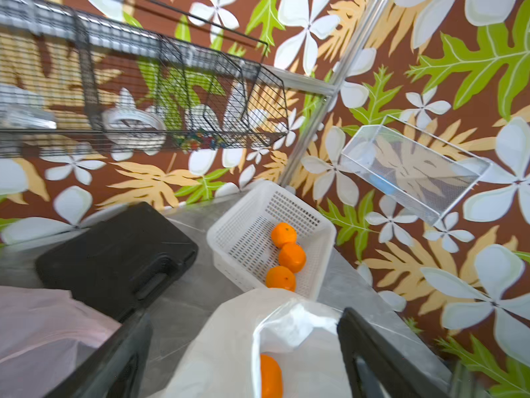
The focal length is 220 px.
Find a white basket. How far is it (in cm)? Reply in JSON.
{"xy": [239, 242], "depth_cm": 63.2}
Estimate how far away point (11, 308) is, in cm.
26.9
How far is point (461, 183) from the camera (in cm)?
54.3
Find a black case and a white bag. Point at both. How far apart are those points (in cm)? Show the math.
Black case: pixel (116, 266), depth: about 41.1 cm
White bag: pixel (8, 337), depth: about 24.6 cm
Offset across the image: about 3.7 cm
Depth offset = 41.1 - 24.6 = 16.5 cm
Straight-line distance = sqrt(offset across the image^2 + depth offset^2) = sqrt(3.7^2 + 16.5^2) = 16.9 cm
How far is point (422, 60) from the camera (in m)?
0.57
